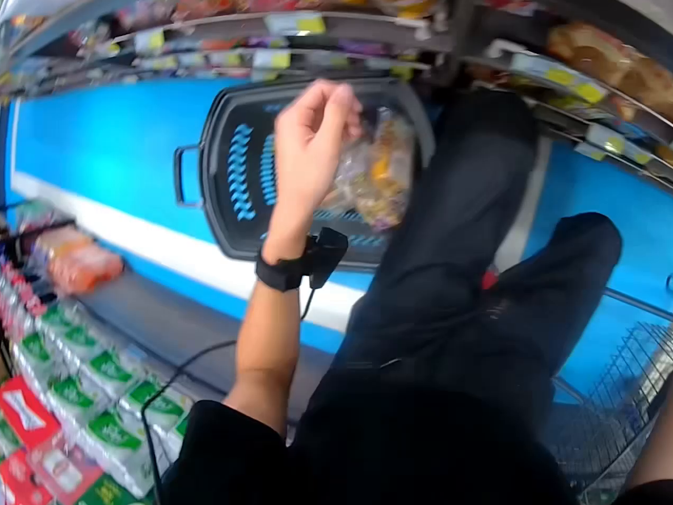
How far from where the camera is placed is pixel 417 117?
533 millimetres

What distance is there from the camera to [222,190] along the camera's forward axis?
2.321 ft

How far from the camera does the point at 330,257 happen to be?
34.9 centimetres

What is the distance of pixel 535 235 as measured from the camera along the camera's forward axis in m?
0.814

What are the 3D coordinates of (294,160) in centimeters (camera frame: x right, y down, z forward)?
(-3.6, -7.7, 26.5)

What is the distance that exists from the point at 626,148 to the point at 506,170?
1.175 feet

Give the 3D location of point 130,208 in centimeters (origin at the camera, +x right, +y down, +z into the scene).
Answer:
(-123.0, -25.1, 162.8)

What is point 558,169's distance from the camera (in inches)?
27.93

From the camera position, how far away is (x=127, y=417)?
0.673 metres

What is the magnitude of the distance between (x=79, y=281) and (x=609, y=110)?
1729 mm

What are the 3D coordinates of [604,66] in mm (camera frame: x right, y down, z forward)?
(320, -227, 240)

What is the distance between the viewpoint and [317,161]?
262 mm

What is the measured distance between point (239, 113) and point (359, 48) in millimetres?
322

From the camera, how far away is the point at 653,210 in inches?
23.24

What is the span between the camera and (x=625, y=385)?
380 millimetres
